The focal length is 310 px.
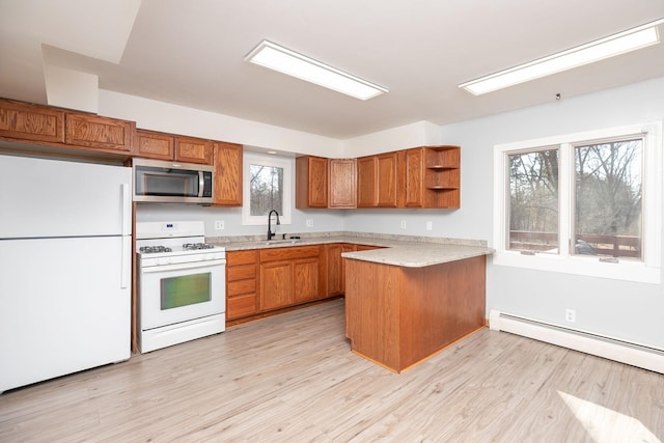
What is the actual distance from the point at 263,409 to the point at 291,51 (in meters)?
2.53

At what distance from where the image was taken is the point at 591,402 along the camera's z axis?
2211 millimetres

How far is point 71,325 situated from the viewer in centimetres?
246

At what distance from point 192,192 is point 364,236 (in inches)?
109

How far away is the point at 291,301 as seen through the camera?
410cm

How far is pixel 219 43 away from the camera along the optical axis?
7.23ft

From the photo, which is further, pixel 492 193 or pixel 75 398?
pixel 492 193

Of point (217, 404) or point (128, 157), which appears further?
point (128, 157)

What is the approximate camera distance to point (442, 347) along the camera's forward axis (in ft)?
10.1

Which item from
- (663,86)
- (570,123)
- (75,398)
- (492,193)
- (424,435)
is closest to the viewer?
(424,435)

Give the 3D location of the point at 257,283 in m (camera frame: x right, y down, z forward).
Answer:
(-0.90, 0.76, 3.78)

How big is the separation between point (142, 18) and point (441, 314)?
3320mm

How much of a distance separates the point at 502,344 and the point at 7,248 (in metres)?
4.30

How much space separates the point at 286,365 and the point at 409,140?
313cm

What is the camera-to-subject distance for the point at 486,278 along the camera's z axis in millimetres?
3773

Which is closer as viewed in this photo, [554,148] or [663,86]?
[663,86]

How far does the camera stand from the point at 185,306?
10.3 ft

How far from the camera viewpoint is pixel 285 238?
4.69 m

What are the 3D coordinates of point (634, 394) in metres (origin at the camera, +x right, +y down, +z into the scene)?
(2.23, 1.28, 2.29)

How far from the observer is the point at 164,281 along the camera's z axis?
3.02 meters

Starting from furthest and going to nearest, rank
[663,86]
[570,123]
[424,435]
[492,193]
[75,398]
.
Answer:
1. [492,193]
2. [570,123]
3. [663,86]
4. [75,398]
5. [424,435]

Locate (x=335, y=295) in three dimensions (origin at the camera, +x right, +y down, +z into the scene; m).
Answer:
(0.05, 1.09, 4.62)

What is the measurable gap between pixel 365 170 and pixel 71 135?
11.2 feet
